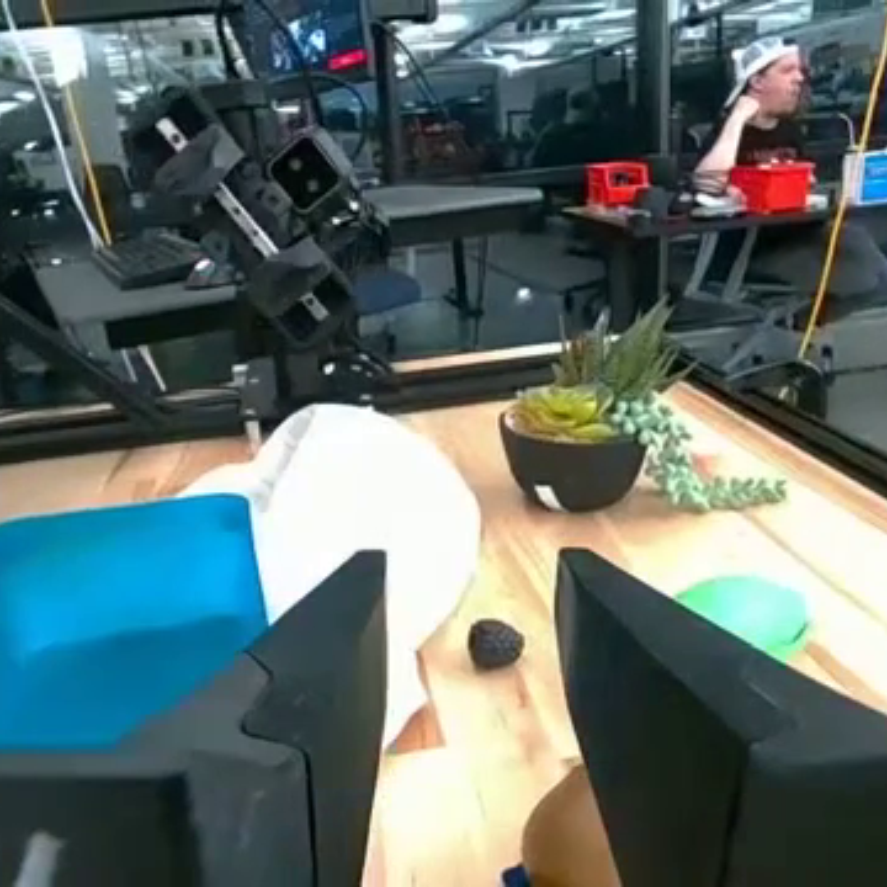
How do I get my jaws over to the dark berry at (x=494, y=636)? Need all three directions. Roughly is fine. -> 3 cm to the right, 17 cm down and 23 cm forward
